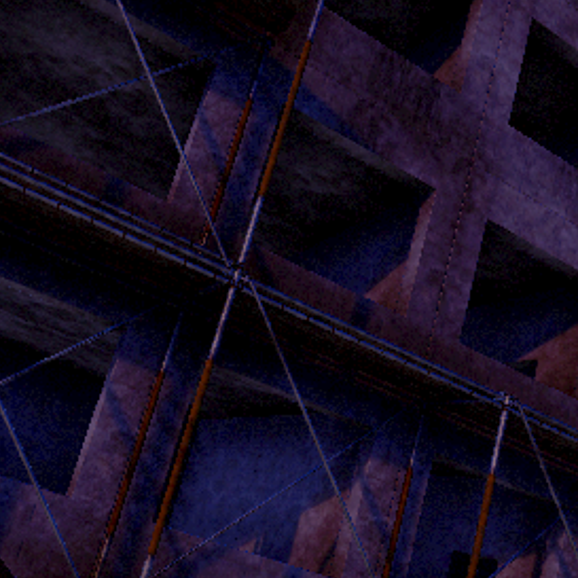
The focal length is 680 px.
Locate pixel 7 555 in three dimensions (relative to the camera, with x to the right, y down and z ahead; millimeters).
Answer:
(-3223, 3064, 7074)

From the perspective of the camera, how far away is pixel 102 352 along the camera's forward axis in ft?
40.9

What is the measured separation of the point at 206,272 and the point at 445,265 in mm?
5260

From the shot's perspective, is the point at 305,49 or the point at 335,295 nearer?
the point at 305,49

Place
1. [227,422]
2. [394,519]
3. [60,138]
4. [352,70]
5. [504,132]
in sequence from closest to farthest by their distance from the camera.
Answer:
[394,519] < [352,70] < [504,132] < [60,138] < [227,422]

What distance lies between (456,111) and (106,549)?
883 centimetres

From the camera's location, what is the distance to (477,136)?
12.1 metres

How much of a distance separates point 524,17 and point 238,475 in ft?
32.8

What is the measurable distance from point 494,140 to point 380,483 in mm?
6137

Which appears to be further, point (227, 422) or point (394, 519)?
point (227, 422)

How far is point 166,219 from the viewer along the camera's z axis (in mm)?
8962

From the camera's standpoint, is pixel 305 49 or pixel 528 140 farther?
pixel 528 140

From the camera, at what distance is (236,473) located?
553 inches

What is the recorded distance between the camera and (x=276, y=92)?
10259 mm

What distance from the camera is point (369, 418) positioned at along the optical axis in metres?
9.98

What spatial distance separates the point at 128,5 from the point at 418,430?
7.14m

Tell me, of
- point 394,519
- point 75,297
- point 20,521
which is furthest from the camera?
point 394,519

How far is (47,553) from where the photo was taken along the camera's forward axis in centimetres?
730

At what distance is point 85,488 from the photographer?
25.2 feet

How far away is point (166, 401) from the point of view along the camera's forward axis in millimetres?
8436

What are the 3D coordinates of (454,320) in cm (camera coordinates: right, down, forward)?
(250, 58, 1114)

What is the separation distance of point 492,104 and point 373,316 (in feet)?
14.9

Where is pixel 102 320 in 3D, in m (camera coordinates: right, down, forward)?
(-2.39, 0.43, 8.35)
